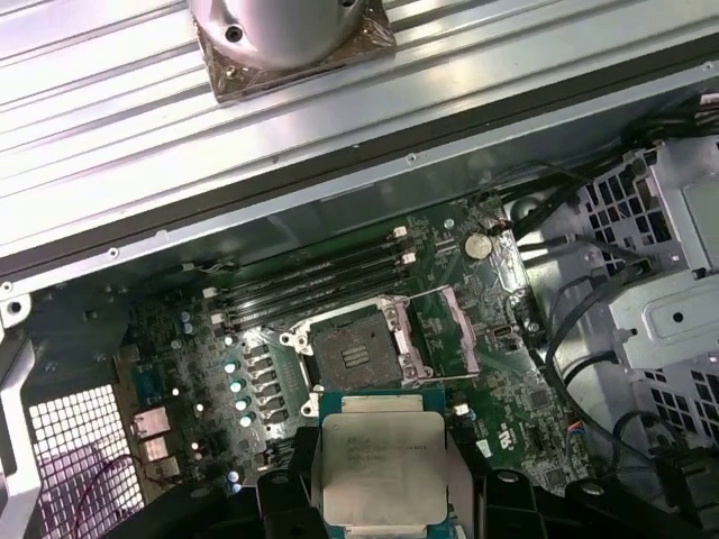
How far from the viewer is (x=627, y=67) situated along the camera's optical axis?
0.644 feet

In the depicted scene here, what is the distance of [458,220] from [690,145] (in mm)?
149

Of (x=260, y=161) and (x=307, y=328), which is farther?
(x=260, y=161)

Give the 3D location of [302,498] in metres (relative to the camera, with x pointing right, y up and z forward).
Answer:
(-0.013, -0.052, 0.104)

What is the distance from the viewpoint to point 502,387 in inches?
13.10

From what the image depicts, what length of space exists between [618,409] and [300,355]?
249 millimetres

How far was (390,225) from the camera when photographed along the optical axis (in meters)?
0.34

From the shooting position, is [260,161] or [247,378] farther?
[260,161]

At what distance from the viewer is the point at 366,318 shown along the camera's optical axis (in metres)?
0.33

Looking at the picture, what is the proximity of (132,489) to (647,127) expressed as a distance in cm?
40.2

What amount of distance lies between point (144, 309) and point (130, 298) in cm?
3.7

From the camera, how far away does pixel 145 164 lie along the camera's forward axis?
1.236 feet

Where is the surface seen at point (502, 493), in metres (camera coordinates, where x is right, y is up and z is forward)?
(0.035, -0.053, 0.106)

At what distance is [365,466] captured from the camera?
154 millimetres

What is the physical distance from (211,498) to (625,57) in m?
0.43

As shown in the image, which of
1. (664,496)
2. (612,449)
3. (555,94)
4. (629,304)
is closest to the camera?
(555,94)

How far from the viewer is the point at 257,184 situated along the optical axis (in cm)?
19.5

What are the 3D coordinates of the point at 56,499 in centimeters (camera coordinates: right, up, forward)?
(-15.4, -11.6, 22.7)

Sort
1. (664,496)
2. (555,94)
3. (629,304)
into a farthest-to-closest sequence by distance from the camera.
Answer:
(664,496) > (629,304) > (555,94)

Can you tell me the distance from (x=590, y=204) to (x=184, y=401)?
34.3cm

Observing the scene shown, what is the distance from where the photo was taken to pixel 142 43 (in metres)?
0.38

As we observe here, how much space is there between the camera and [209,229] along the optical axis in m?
0.20
